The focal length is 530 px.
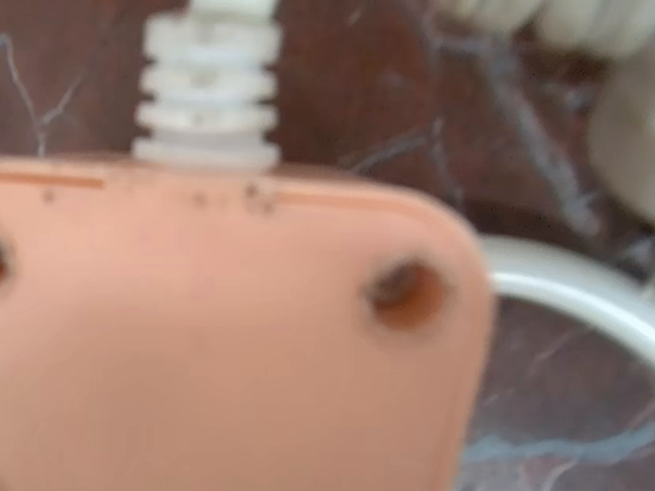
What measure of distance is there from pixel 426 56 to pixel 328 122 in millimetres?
14

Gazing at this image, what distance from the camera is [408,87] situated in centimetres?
8.2

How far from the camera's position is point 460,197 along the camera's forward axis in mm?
85

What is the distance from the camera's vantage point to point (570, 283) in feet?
0.280

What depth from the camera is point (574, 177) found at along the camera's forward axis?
0.283 feet

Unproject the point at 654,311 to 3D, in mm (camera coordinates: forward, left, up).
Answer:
(89, -42, -9)

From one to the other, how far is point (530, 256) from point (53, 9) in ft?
0.245

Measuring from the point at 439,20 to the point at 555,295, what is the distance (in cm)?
3.8

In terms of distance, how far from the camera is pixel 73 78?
7.5 centimetres

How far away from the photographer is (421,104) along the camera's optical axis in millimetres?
82

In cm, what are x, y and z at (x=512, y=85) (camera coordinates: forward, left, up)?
(8.3, -2.2, 1.9)

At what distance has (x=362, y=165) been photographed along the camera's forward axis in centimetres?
8.2

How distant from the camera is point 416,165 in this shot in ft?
0.274

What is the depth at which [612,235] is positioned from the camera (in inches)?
3.47

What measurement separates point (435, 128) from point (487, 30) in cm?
1.2

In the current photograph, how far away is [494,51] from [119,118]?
2.01 inches

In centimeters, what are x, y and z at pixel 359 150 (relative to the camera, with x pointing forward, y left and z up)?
(8.2, -0.3, 1.2)
